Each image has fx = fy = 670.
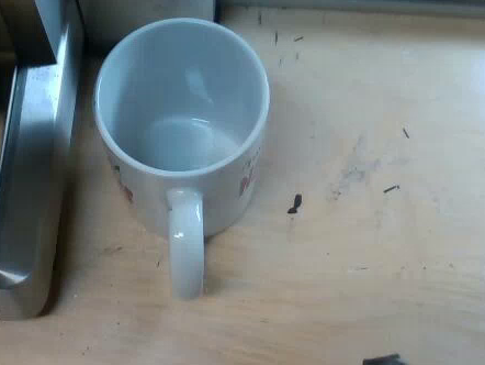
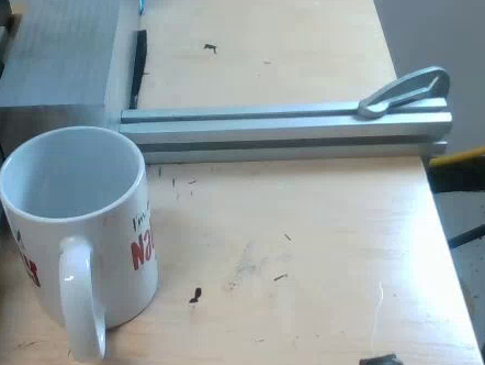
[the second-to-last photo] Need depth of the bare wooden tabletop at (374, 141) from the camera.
about 40 centimetres

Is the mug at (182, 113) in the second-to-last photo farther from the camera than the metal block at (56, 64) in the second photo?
no

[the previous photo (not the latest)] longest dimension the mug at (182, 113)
about 12 centimetres

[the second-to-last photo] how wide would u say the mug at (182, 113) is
about 8 centimetres

